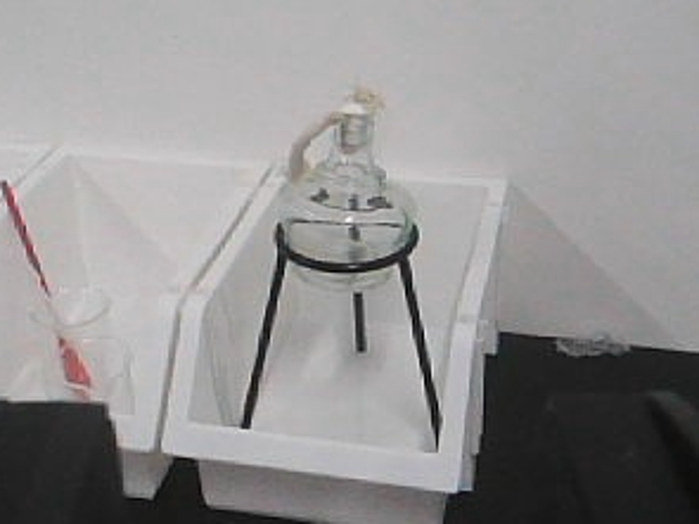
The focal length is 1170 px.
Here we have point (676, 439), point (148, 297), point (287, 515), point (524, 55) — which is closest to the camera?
point (676, 439)

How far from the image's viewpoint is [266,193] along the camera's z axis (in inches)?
29.20

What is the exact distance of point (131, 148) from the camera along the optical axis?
2.634 ft

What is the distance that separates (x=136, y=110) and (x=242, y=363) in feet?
0.684

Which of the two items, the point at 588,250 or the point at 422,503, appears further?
the point at 588,250

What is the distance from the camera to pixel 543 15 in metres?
0.695

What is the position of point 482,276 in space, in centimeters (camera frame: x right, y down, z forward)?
(7.3, 0.8, 64.7)

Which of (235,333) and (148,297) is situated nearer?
(235,333)

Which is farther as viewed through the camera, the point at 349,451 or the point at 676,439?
the point at 349,451

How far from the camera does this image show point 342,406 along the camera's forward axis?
2.393 ft

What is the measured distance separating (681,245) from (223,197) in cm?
29.9

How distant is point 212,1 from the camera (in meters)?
0.735

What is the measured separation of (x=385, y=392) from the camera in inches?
29.09

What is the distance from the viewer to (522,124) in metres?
0.732

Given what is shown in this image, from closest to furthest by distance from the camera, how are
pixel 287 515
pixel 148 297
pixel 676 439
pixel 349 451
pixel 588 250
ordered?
pixel 676 439 < pixel 349 451 < pixel 287 515 < pixel 588 250 < pixel 148 297

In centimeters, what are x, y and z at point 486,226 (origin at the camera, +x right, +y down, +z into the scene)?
(8.2, -2.1, 69.9)

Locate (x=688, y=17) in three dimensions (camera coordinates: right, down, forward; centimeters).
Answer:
(19.7, -14.2, 67.8)

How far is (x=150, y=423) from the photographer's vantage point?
2.010ft

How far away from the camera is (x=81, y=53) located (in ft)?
2.538

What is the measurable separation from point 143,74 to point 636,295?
355mm

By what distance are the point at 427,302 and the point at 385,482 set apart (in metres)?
0.208

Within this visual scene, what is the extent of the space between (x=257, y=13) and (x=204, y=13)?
3.5cm

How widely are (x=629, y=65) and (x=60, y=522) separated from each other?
64.7cm
